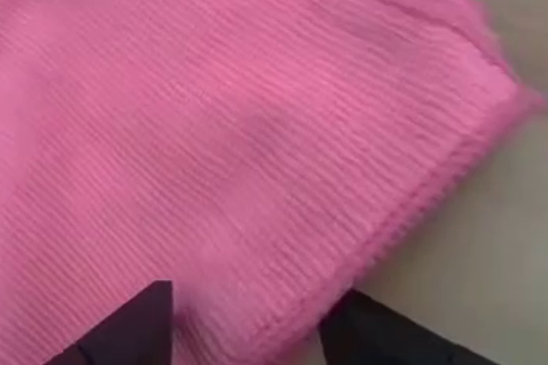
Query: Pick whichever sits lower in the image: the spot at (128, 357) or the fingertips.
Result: The spot at (128, 357) is lower in the image.
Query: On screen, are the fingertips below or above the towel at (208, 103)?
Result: The fingertips appear below the towel at (208, 103) in the frame.
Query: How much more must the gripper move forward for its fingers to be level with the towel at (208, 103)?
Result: Around 25 millimeters forward.
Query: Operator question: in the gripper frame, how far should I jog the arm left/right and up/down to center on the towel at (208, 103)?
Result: Shift 11 millimeters to the left and 38 millimeters up.
